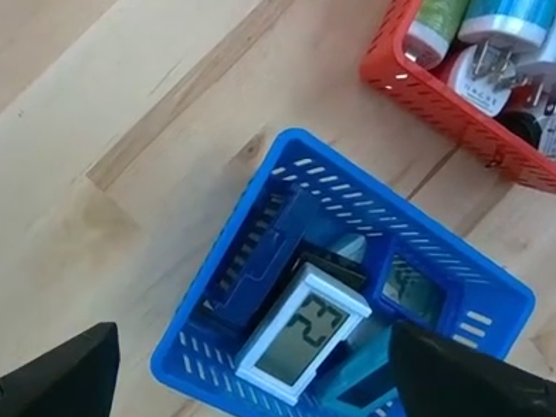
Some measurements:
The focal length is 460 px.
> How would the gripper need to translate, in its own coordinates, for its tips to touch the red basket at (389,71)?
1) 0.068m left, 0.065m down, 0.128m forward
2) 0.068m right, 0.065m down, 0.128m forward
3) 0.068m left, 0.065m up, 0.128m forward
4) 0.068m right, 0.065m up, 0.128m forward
4
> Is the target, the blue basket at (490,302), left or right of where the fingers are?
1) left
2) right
2
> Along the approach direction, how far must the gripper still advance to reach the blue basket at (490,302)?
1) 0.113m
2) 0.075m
1
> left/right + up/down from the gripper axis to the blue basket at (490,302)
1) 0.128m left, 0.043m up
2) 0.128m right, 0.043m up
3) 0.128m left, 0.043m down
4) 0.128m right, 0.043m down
4
